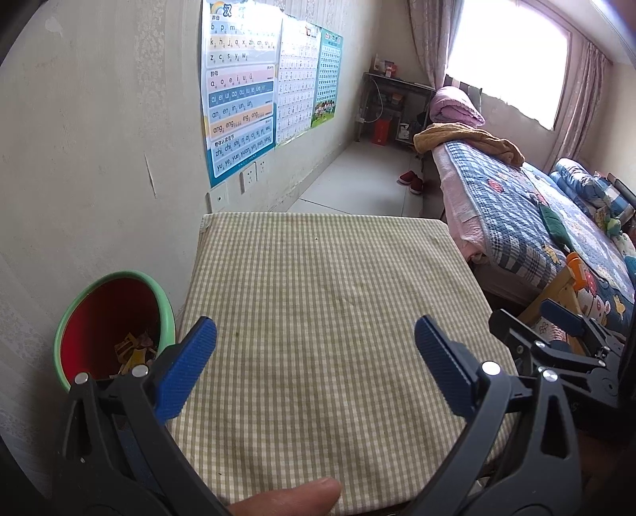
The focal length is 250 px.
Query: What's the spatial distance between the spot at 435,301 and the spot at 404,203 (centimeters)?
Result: 122.2 centimeters
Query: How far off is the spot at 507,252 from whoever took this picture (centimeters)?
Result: 45.3 centimeters
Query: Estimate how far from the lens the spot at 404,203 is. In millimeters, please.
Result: 1486 millimeters
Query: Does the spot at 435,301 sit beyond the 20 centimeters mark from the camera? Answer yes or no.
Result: yes
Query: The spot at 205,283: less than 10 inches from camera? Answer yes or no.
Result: no
